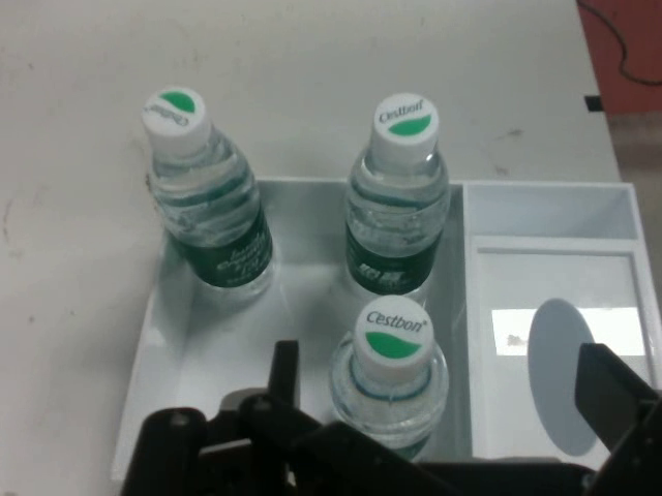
The range from the camera to the point at column 244, row 234 is 380 mm.
Judging by eye, the point at column 448, row 97 is 539 mm from the camera.
Looking at the point at column 560, row 443 and the point at column 338, row 56, the camera sits closer to the point at column 560, row 443.
In camera coordinates, the point at column 107, row 206 has a depth of 509 mm.
In this image, the depth of the point at column 280, row 331 is roughly 448 mm.
In camera coordinates, the point at column 49, row 398 has a depth of 437 mm.
distance from the point at column 560, row 443 to the point at column 244, row 234 is roughly 212 mm
